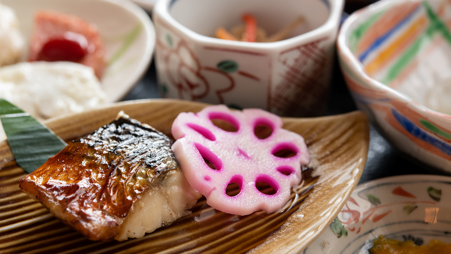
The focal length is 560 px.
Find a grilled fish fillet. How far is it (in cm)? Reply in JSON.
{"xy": [113, 182], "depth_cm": 19.0}
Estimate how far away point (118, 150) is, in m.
0.198
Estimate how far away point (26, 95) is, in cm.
25.2
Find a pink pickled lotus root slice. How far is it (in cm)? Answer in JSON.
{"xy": [238, 158], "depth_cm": 20.5}
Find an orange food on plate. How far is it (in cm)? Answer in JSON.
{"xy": [67, 40], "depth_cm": 28.8}
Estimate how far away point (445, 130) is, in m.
0.195
